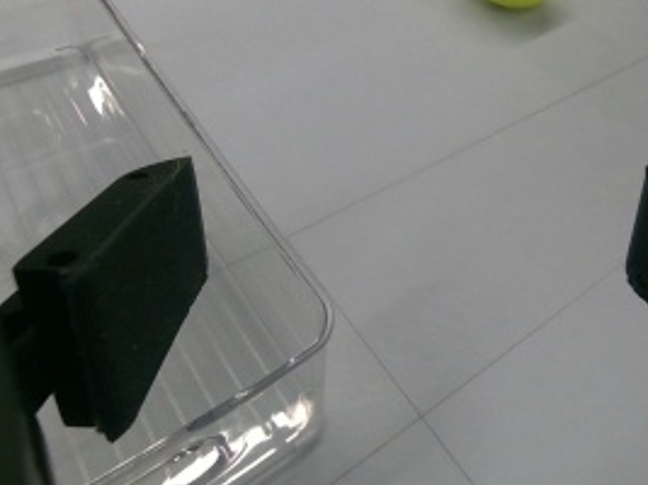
What's the range from the camera to pixel (462, 153)?
A) 59.7 cm
B) 25.8 cm
C) 39.3 cm
B
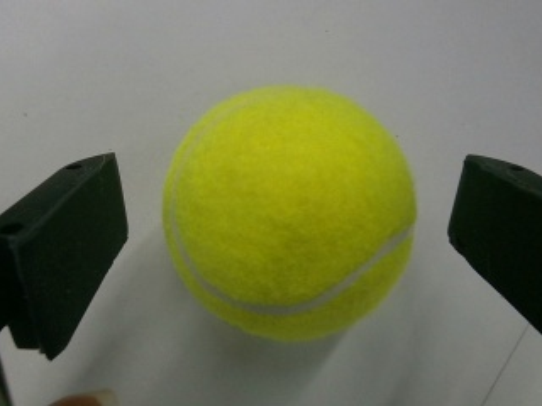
What's the range from the camera to pixel (498, 51)?
A) 11.2 cm
B) 17.9 cm
B
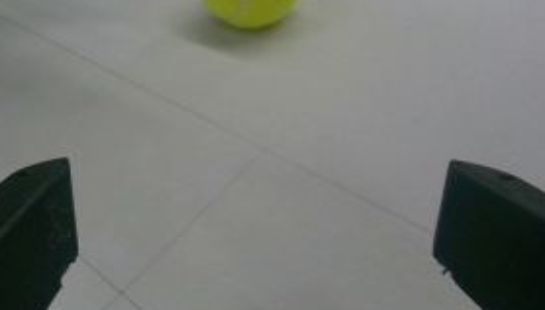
What's the range from the camera to pixel (316, 173)?
A) 19.7 cm
B) 9.2 cm
C) 4.3 cm
D) 2.0 cm
A
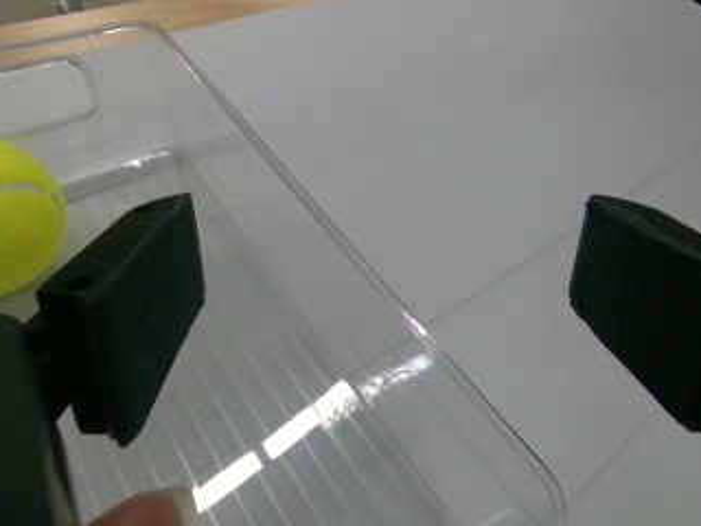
What's the range from the camera to pixel (235, 248)?
A) 8.4 cm
B) 14.3 cm
C) 24.1 cm
C
